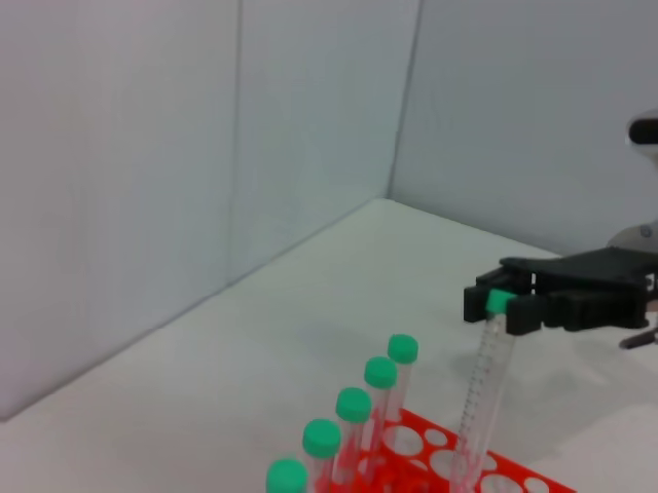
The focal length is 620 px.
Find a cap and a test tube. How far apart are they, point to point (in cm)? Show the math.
Cap: at (353, 405), depth ≈ 37.0 cm
Test tube: at (321, 442), depth ≈ 34.4 cm
Gap across the image ≈ 2.3 cm
Depth gap = 37.0 − 34.4 = 2.6 cm
Total distance = √(gap across the image² + depth gap²) = √(2.3² + 2.6²) = 3.5 cm
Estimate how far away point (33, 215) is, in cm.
44.3
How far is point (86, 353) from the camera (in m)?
0.535
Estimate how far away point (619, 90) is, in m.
0.759
